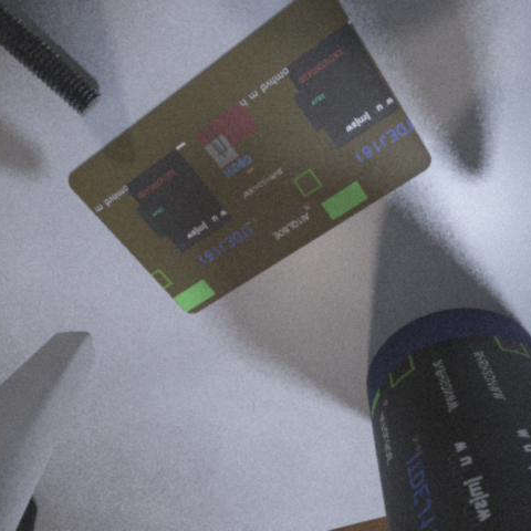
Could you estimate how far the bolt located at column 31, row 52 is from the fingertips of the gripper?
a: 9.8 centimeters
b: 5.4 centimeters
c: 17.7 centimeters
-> a: 9.8 centimeters
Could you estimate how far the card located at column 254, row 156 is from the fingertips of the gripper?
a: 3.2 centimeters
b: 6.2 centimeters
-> b: 6.2 centimeters
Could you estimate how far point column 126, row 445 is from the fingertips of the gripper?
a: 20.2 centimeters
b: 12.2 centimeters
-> b: 12.2 centimeters
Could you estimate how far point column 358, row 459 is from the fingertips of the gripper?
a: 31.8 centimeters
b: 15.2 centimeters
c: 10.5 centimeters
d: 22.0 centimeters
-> c: 10.5 centimeters
